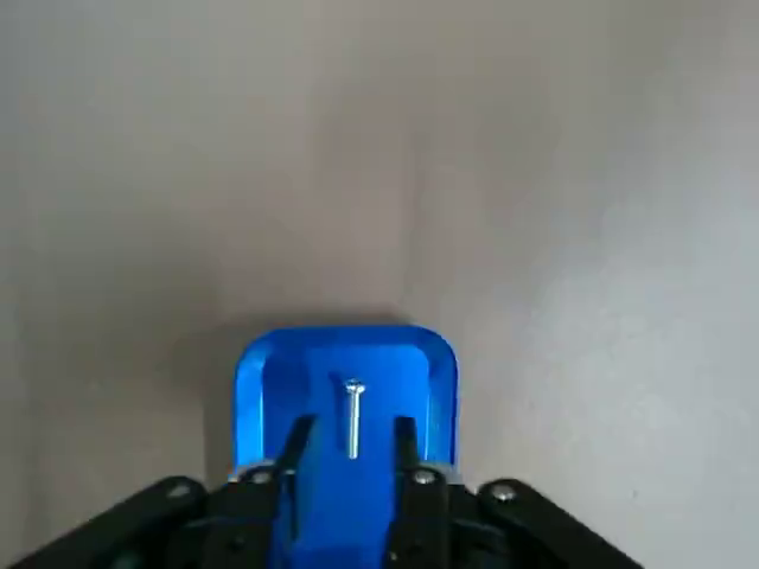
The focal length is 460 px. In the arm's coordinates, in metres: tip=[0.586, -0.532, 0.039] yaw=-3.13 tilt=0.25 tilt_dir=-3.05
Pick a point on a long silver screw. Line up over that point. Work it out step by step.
Long silver screw: pixel (352, 419)
Going straight down, the gripper lands at: (347, 417)
Offset right in the image ≈ 0.002 m
Offset up in the image ≈ -0.001 m
Image right, in the arm's axes = (cos(yaw), sin(yaw)) = (cos(-3.13), sin(-3.13)) = (-1.000, -0.012)
Image up, in the arm's axes = (-sin(yaw), cos(yaw)) = (0.012, -1.000)
Move = offset right × image right + offset up × image up = 0.002 × (-1.000, -0.012) + (-0.001) × (0.012, -1.000) = (-0.002, 0.001) m
New position = tip + move = (0.586, -0.532) + (-0.002, 0.001) = (0.584, -0.531) m
Length of the move = √((-0.002)² + 0.001²) = 0.002 m
Lined up before moving (within 0.02 m)? 0.002 < 0.02, so yes
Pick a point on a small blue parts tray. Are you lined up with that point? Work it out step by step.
Small blue parts tray: pixel (343, 369)
Going straight down, the gripper lands at: (347, 417)
Offset right in the image ≈ -0.001 m
Offset up in the image ≈ 0.019 m
Image right, in the arm's axes = (cos(yaw), sin(yaw)) = (cos(-3.13), sin(-3.13)) = (-1.000, -0.012)
Image up, in the arm's axes = (-sin(yaw), cos(yaw)) = (0.012, -1.000)
Move = offset right × image right + offset up × image up = -0.001 × (-1.000, -0.012) + 0.019 × (0.012, -1.000) = (0.001, -0.019) m
New position = tip + move = (0.586, -0.532) + (0.001, -0.019) = (0.587, -0.551) m
Length of the move = √(0.001² + (-0.019)²) = 0.019 m
Lined up (within 0.02 m)? 0.019 < 0.02, so yes
